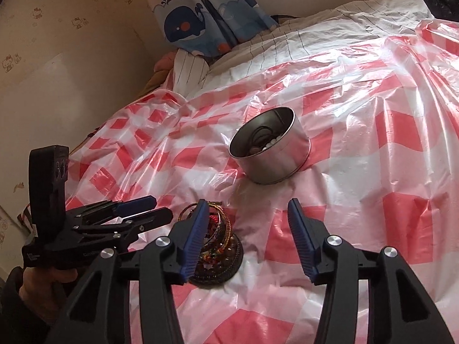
**Question:** How far off is the whale-print curtain at (196, 23) from whoever took this picture? Reply in plain English.
**Answer:** Somewhere near 82.9 cm.

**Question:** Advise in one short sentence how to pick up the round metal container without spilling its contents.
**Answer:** Grip it gently by its sides and keep it upright.

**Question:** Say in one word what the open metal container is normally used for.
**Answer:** storage

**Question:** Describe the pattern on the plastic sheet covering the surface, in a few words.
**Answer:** red and white checks

**Question:** Is the tin at (273, 150)'s width under 5 cm? True or false?
**Answer:** False.

